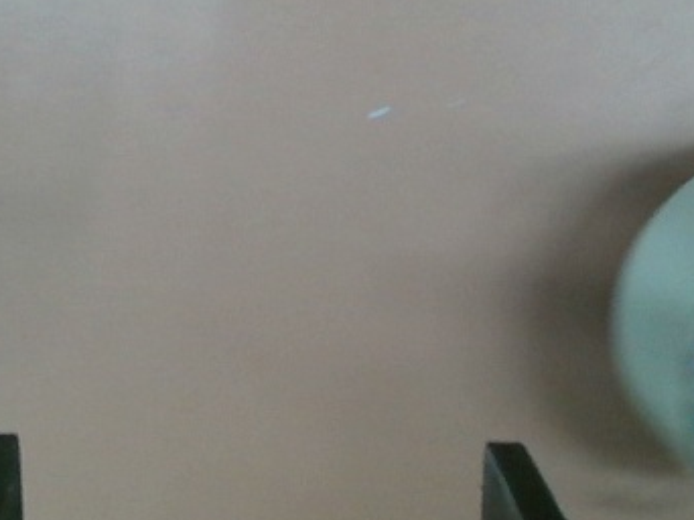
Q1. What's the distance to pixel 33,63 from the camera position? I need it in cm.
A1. about 54.5 cm

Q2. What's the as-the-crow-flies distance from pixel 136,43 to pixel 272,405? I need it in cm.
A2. about 28.9 cm

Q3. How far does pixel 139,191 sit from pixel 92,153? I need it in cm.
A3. about 4.4 cm

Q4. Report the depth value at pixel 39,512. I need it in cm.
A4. about 64.0 cm

